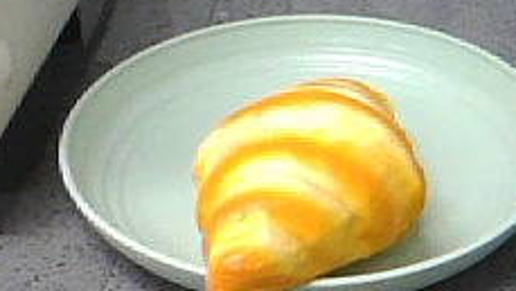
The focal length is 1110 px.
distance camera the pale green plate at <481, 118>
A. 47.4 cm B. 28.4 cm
A
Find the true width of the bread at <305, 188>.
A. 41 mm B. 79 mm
B
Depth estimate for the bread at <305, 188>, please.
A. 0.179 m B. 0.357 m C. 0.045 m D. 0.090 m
B
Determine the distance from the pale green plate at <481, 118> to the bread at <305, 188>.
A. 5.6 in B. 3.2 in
A
